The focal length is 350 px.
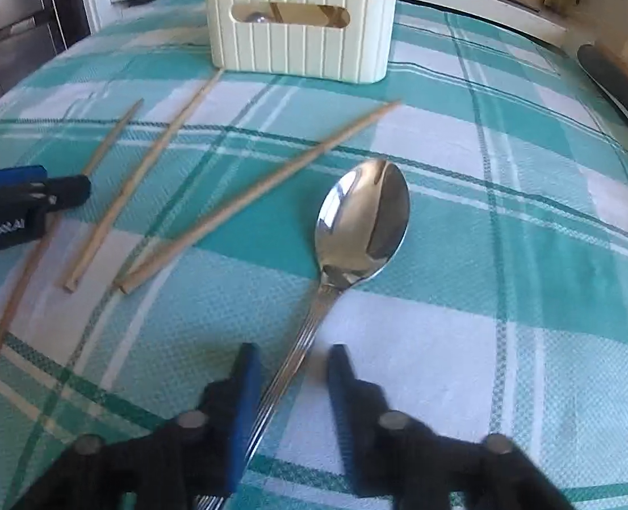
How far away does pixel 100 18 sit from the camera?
0.582m

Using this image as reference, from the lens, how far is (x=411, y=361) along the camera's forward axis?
130 mm

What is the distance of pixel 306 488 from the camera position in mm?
99

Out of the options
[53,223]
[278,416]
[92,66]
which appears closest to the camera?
[278,416]

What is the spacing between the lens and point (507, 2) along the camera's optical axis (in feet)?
1.593

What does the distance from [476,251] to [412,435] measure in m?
0.119

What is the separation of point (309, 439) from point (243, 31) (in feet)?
0.956

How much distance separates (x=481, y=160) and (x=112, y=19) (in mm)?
903

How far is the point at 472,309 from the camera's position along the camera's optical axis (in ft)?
0.476

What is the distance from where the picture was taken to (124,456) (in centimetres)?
6.2

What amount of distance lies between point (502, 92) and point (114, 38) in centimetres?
52.5

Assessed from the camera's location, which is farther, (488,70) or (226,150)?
(488,70)

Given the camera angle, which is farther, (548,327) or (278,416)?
(548,327)

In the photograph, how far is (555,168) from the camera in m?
0.220

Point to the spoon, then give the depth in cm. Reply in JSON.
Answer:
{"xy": [365, 214], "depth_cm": 15.3}

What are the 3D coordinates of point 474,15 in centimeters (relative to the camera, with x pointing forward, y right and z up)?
(50.6, 31.9, 46.4)

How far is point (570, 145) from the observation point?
0.811 feet

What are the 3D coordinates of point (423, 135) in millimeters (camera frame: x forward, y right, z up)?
(226, 77, 83)
